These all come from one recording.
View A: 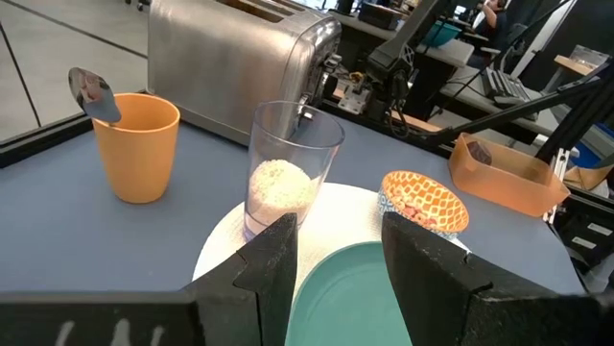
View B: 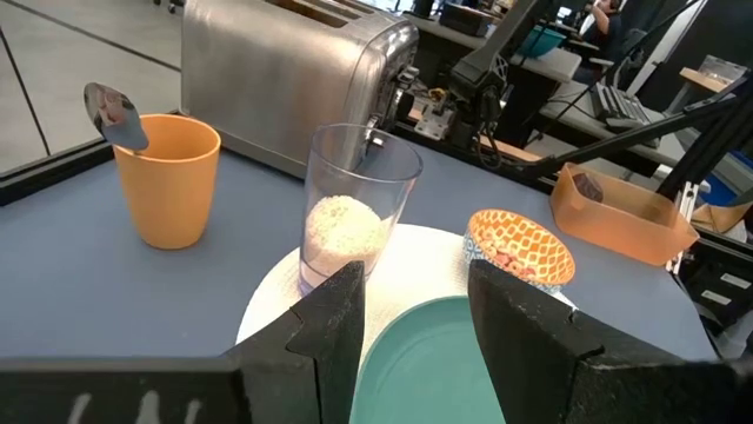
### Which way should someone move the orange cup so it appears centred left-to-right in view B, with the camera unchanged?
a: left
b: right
b

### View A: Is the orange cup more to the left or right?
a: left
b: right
a

